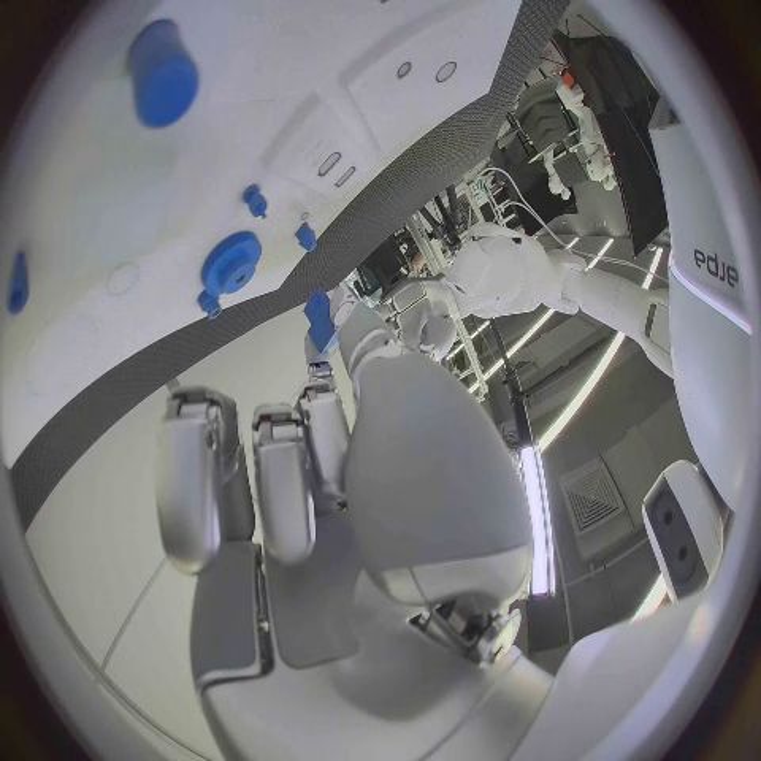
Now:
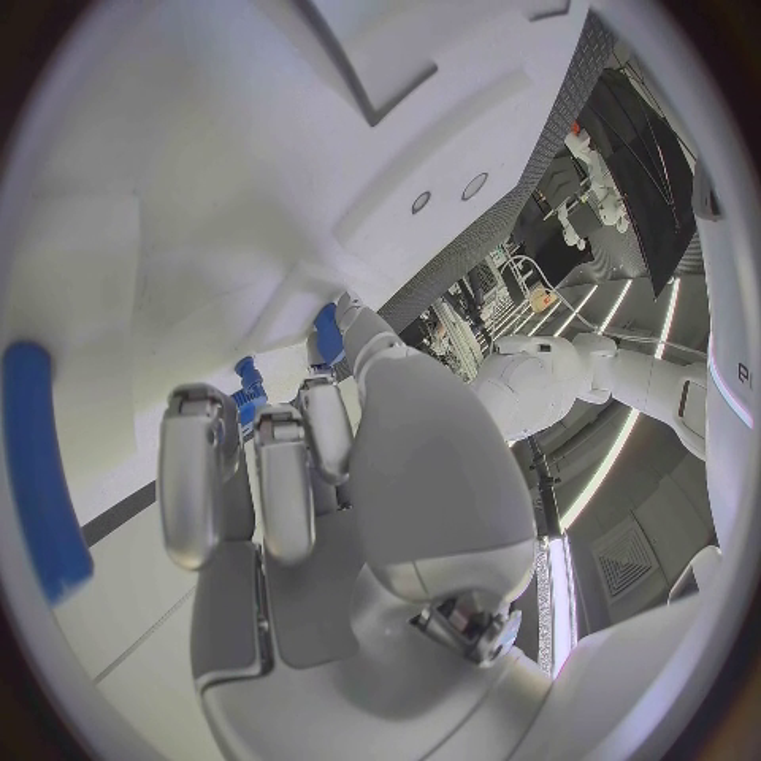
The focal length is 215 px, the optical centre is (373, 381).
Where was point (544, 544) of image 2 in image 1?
[517, 453]
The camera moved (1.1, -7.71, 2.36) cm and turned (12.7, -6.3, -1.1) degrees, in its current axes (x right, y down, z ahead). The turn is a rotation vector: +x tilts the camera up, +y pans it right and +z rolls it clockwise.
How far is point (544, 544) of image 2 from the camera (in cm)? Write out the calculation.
Same point in image 1: (517, 453)
Lens distortion: too large to triangulate
Depth by eye ≈ 45.3 cm
